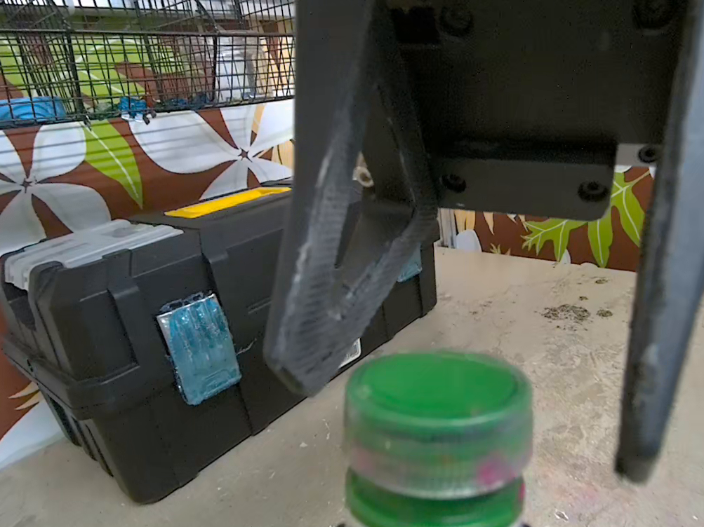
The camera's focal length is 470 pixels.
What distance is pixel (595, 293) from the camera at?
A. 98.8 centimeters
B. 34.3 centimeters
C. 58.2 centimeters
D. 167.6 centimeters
C
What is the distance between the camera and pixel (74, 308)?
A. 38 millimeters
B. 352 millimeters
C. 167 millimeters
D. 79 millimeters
B
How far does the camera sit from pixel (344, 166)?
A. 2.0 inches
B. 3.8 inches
B
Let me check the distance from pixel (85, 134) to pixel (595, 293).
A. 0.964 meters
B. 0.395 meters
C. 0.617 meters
C
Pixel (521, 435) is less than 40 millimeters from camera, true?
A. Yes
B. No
B
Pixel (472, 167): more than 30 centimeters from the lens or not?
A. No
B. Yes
A
